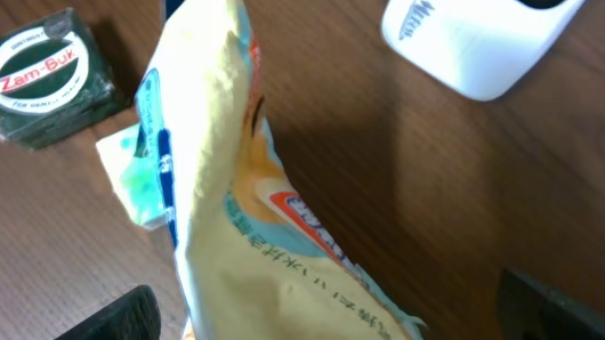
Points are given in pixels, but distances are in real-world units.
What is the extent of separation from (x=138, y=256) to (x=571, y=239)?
25.7cm

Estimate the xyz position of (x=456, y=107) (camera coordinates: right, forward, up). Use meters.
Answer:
(0.101, 0.240, 0.041)

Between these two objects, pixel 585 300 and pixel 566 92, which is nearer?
pixel 585 300

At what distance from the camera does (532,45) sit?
184 millimetres

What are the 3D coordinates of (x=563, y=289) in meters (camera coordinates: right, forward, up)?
(0.154, 0.210, -0.071)

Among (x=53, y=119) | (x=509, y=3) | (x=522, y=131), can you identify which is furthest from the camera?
(x=522, y=131)

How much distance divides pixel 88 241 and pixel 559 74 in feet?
1.048

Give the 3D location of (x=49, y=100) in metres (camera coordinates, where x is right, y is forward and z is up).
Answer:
(-0.138, 0.208, 0.038)

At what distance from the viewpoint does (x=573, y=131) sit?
0.779 ft

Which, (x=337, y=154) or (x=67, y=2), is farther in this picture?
(x=67, y=2)

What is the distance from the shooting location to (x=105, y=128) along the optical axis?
0.752 feet

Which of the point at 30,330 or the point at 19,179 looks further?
the point at 19,179

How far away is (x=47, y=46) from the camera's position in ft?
0.711

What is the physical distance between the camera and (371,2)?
0.260m

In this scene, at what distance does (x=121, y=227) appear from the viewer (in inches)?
8.40

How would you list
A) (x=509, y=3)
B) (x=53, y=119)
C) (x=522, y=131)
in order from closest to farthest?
1. (x=509, y=3)
2. (x=53, y=119)
3. (x=522, y=131)

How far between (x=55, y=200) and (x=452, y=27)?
24.3 cm

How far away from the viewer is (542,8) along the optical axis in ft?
0.601

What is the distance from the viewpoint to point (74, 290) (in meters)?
0.204

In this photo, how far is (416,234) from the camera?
0.711 ft

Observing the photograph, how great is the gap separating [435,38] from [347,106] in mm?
65

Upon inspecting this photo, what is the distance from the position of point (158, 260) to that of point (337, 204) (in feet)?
0.349
